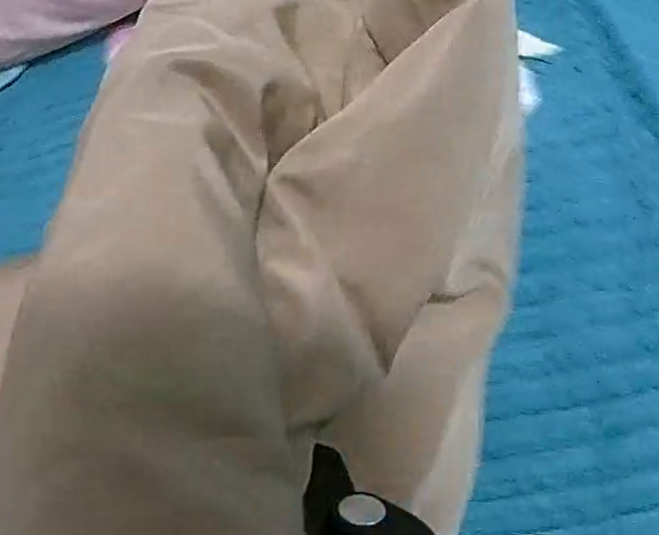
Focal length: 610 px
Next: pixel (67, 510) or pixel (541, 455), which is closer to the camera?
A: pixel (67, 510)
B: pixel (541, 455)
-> A
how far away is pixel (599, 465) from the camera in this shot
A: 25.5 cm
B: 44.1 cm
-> A
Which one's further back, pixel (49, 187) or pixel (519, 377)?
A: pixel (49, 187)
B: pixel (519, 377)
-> A
